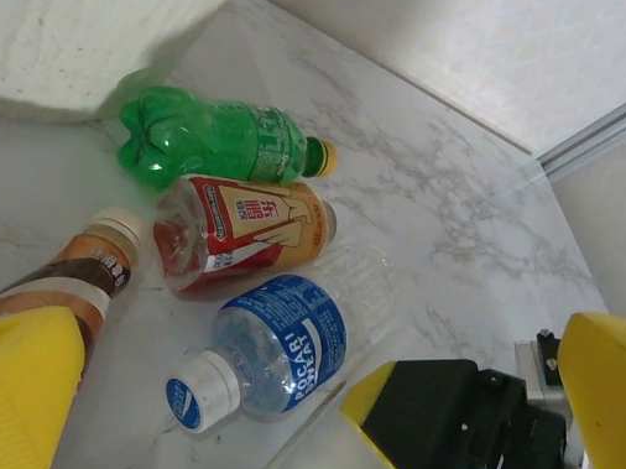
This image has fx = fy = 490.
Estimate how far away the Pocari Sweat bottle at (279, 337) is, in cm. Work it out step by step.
Physical size ≈ 5.9 cm
Endpoints: (254, 289), (309, 393)
Size in pixels = √((309 − 254)² + (393 − 289)²) = 118 px
Distance from the camera = focal length × physical size ÷ size in pixels = 490 × 5.9 ÷ 118 = 24.5 cm
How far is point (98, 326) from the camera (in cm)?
20.6
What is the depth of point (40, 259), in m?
0.243
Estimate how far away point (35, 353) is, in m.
0.082
